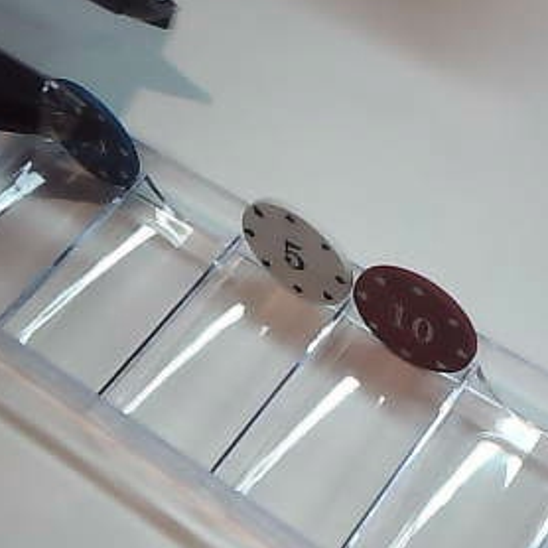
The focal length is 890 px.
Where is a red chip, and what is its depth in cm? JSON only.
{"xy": [405, 308], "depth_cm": 24.3}
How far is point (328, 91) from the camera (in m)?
0.314
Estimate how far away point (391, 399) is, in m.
0.260
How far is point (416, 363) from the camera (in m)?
0.261
